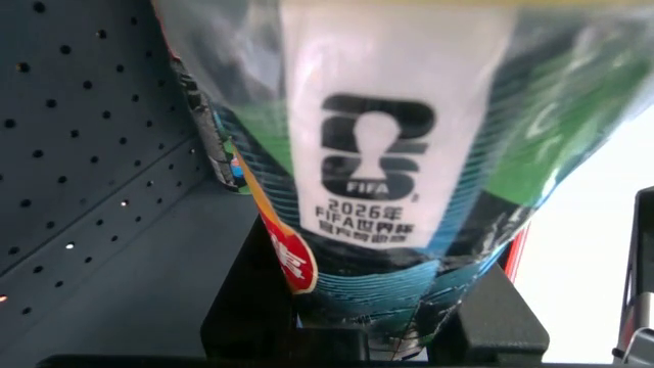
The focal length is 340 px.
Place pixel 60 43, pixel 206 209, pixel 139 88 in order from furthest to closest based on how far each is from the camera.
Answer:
pixel 206 209
pixel 139 88
pixel 60 43

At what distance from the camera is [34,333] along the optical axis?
0.25 m

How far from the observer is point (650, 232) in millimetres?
454

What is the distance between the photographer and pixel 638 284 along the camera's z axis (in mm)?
413

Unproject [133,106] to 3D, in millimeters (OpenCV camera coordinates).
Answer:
(-149, -64, 255)

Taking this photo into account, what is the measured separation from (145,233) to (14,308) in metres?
0.10

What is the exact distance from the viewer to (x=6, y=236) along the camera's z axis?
0.706 feet

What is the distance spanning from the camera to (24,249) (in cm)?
22.8

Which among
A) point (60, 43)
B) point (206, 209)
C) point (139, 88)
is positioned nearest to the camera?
point (60, 43)

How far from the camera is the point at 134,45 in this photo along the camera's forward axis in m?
0.24

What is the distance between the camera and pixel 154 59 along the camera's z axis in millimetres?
254

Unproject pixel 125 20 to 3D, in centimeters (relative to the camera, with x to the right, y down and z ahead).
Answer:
(-13.7, -11.5, 22.4)

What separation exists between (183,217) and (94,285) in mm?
93

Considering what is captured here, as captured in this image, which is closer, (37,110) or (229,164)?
(37,110)

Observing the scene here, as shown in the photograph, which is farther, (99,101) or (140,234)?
(140,234)

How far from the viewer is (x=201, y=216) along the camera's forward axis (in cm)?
33.7

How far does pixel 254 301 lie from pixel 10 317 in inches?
10.72

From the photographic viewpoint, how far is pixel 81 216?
0.835ft

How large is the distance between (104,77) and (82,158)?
0.06 metres

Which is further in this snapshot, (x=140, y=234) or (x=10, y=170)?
(x=140, y=234)

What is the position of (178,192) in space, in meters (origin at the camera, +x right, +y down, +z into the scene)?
(-0.148, 0.003, 0.331)

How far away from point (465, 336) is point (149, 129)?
0.28 m

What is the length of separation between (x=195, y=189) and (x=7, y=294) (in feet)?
0.54
